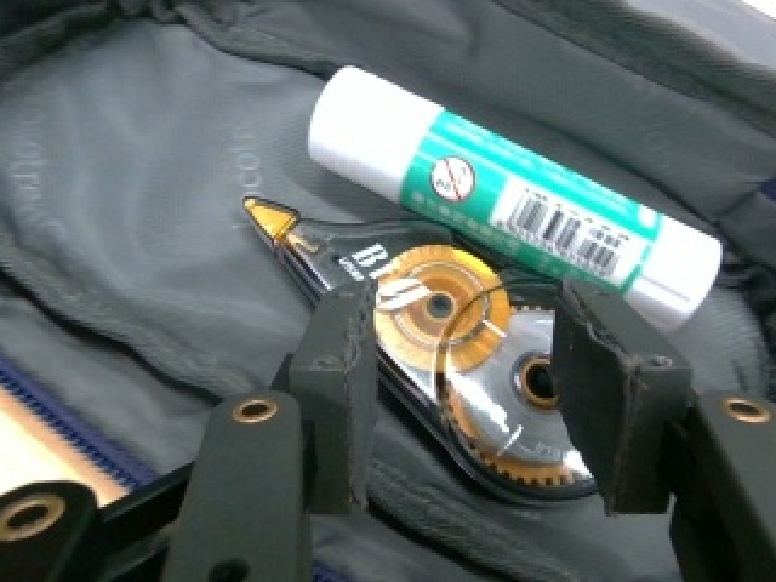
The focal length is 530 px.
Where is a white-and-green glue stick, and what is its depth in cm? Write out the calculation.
Pixel: (517, 202)
Edge pixels: (315, 105), (706, 293)
Apparent span = √((706 - 315)² + (293 - 105)²) = 434 px
Physical span ≈ 9.6 cm
Depth = focal length · physical span / apparent span = 530 · 9.6 / 434 = 11.7 cm
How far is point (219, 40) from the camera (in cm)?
15.1
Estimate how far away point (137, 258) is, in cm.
11.9
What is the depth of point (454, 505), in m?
0.107
